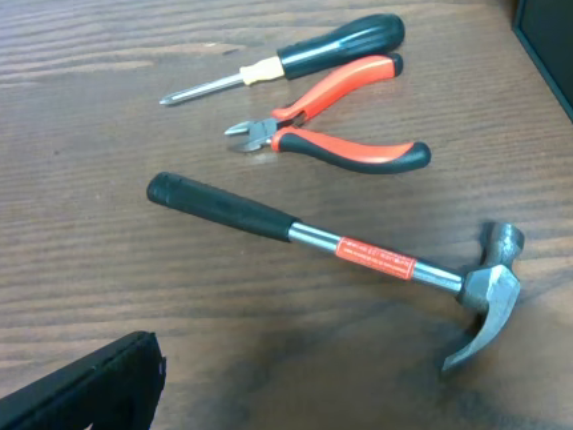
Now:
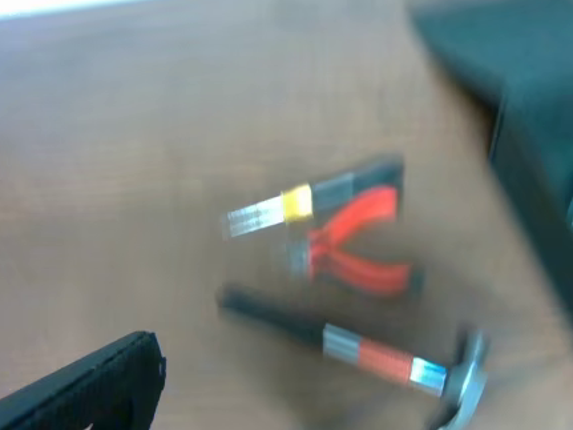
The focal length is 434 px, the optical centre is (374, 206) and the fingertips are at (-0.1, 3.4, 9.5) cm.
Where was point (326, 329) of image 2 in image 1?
[293, 228]
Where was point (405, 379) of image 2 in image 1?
[405, 286]
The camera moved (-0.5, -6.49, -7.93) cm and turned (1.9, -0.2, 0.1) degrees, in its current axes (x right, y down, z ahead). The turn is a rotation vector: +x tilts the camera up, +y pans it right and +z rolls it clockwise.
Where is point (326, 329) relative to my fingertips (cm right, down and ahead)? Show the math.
Same point in image 1: (293, 228)
Lens distortion: small
Without the rotation = (293, 228) rotated by (-1.9, 0.2, -0.1) degrees = (294, 243)
Shift in y = 243 - 329 = -86 px
Pixels from centre = 243 - 206 = 37 px
Depth = (focal length * move down - pixels from centre * move ahead) / shift = (434 * (-6.49) - 37 * (-7.93)) / (-86) = (-2816.66 - (-293.41)) / (-86) = -2523.25 / (-86) = 29.3 cm
Right of the camera = (x - centre x) * depth / focal length = (326 - 374) * 29.3 / 434 = -3.2 cm
Down from the camera = (y - centre y) * depth / focal length = (329 - 206) * 29.3 / 434 = 8.3 cm
Offset = (right, down, depth) - fingertips = (-3.2, 8.3, 29.3) - (-0.1, 3.4, 9.5) = (-3.1, 4.9, 19.8) cm
Between the fingers? no
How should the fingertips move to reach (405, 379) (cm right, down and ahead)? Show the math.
Same point in image 1: (405, 286)
Lens distortion: small
Without the rotation = (405, 286) rotated by (-1.9, 0.2, -0.1) degrees = (407, 301)
Shift in y = 301 - 379 = -78 px
Pixels from centre = 301 - 206 = 95 px
Depth = (focal length * move down - pixels from centre * move ahead) / shift = (434 * (-6.49) - 95 * (-7.93)) / (-78) = (-2816.66 - (-753.35)) / (-78) = -2063.31 / (-78) = 26.5 cm
Right of the camera = (x - centre x) * depth / focal length = (405 - 374) * 26.5 / 434 = 1.9 cm
Down from the camera = (y - centre y) * depth / focal length = (379 - 206) * 26.5 / 434 = 10.6 cm
Offset = (right, down, depth) - fingertips = (1.9, 10.6, 26.5) - (-0.1, 3.4, 9.5) = (2.0, 7.2, 17.0) cm
Between the fingers? no
